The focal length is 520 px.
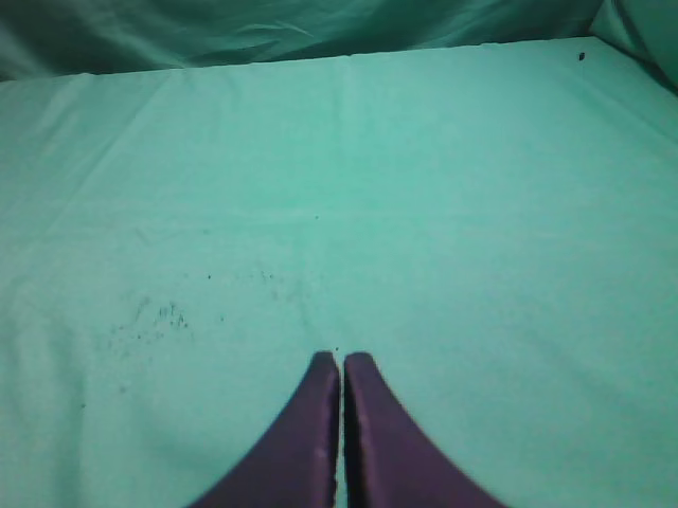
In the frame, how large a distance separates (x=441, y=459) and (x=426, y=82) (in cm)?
54.7

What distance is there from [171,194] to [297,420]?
1.308 feet

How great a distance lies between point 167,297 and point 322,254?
0.354 feet

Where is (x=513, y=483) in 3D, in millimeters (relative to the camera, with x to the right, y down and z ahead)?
(75, 109, 230)

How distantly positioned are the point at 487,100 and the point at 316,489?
0.514 metres

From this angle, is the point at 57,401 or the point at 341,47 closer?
the point at 57,401

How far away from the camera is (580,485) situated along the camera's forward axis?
22.7 cm

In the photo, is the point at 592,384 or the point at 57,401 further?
the point at 57,401

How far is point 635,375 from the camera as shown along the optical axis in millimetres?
266

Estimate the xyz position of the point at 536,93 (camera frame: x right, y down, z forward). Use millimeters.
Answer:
(196, -143, 527)

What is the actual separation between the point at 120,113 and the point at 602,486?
22.83 inches

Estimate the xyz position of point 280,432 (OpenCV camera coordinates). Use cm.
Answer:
(-1.0, 3.1, 8.1)

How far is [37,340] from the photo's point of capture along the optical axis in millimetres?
330

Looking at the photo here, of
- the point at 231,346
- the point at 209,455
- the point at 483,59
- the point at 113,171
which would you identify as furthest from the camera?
the point at 483,59

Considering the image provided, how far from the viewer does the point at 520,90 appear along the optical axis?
537 mm

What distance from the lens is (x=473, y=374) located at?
277 mm

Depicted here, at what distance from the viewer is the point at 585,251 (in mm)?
341

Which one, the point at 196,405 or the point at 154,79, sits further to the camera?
the point at 154,79

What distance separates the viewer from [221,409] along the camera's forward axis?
0.276 m

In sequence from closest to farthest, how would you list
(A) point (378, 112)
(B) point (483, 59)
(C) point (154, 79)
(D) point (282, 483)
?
(D) point (282, 483)
(A) point (378, 112)
(B) point (483, 59)
(C) point (154, 79)

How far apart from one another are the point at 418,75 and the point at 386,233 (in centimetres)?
28.9

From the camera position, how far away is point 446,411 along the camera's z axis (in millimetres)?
261

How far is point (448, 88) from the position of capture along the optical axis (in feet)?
1.835
